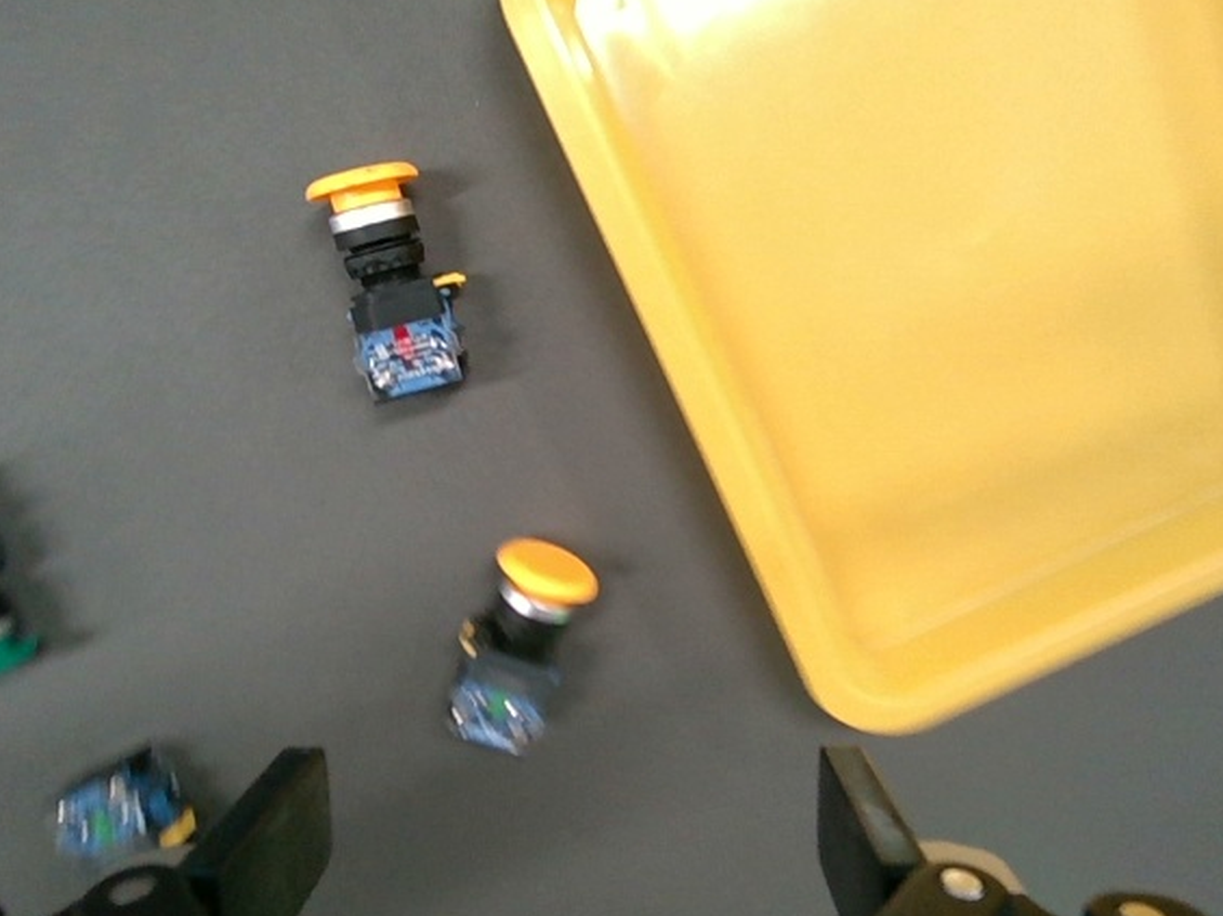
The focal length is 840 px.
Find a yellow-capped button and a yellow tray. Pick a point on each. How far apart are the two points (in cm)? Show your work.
Yellow-capped button: at (542, 570), depth ~ 32.0 cm
Yellow tray: at (949, 219), depth ~ 31.8 cm
Offset across the image ~ 20.5 cm
Depth offset = 32.0 - 31.8 = 0.2 cm
Total distance = sqrt(offset across the image**2 + depth offset**2) = sqrt(20.5**2 + 0.2**2) = 20.5 cm
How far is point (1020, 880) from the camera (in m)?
0.39
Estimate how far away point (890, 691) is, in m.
0.34
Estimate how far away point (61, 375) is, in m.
0.32
